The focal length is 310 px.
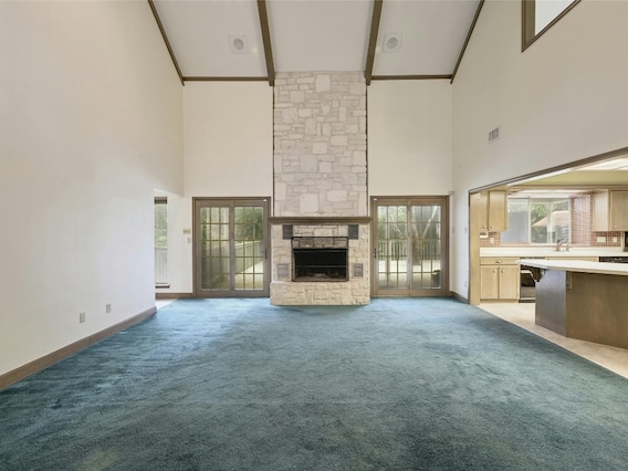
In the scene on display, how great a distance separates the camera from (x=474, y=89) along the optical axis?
571 cm

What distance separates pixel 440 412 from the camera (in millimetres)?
2385

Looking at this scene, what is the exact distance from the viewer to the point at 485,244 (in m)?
6.70

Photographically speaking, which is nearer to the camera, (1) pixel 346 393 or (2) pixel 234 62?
(1) pixel 346 393

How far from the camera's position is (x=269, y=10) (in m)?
5.60

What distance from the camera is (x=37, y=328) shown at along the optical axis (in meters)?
3.24

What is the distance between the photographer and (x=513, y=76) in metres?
4.59

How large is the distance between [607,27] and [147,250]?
21.2 feet

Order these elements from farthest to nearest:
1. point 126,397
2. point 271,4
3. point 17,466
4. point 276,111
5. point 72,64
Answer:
point 276,111 > point 271,4 > point 72,64 > point 126,397 > point 17,466

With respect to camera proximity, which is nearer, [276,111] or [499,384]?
[499,384]

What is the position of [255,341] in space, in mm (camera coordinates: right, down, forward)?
(-751, 1367, 4090)

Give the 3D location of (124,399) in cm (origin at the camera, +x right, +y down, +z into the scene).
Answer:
(-158, 137, 265)

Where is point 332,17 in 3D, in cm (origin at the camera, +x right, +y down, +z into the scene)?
(33, -395, 568)

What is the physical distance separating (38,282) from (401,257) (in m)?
5.93

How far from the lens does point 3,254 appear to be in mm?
2889

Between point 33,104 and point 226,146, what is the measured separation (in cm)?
368

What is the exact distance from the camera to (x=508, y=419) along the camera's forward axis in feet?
7.52

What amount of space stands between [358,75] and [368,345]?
5.46 m

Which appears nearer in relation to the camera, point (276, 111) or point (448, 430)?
point (448, 430)

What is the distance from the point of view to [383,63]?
640 cm

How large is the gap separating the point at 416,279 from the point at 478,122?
10.8 ft

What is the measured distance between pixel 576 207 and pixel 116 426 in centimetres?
862

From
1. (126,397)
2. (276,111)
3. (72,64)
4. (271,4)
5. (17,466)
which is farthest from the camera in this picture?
(276,111)
